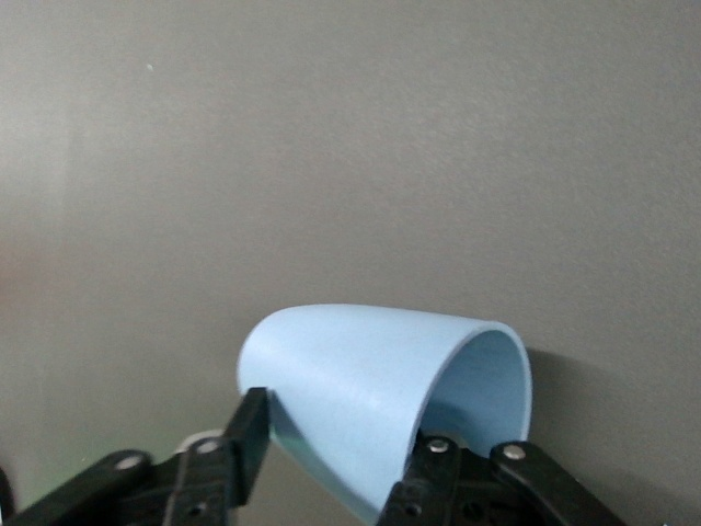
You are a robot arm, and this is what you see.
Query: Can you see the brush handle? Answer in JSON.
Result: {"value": false}
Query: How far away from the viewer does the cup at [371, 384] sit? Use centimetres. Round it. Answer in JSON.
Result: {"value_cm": 13}
